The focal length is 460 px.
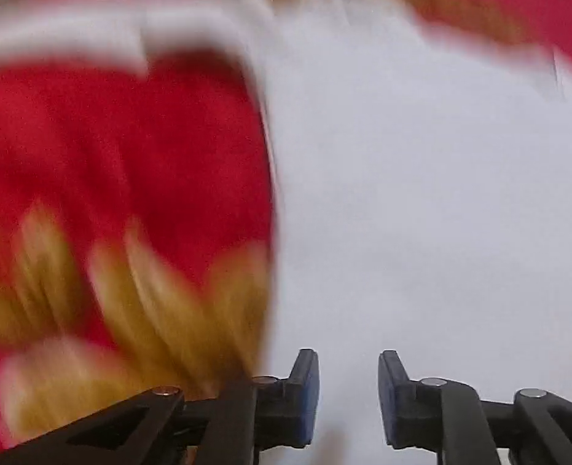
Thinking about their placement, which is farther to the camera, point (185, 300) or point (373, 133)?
point (373, 133)

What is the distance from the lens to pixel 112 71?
32.9cm

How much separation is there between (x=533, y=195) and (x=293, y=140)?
186 mm

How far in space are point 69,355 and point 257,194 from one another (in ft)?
0.457

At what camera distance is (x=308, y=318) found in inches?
8.90

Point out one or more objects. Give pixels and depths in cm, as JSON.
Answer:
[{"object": "red blanket", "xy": [55, 183], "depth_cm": 25.2}]

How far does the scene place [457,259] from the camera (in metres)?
0.262

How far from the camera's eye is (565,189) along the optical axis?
0.325 m

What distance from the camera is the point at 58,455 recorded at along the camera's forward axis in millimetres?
65

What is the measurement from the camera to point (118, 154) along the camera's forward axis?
271mm

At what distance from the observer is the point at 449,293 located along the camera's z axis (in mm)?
246

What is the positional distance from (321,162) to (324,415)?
16.2cm

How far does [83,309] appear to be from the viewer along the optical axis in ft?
0.695

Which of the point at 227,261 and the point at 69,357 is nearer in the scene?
the point at 69,357

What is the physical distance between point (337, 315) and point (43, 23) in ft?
1.234

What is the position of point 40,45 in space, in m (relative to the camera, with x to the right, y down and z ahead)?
(-0.219, -0.162, 0.336)

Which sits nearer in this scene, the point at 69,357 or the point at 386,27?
the point at 69,357

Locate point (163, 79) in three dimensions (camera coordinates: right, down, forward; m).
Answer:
(-0.096, -0.116, 0.330)
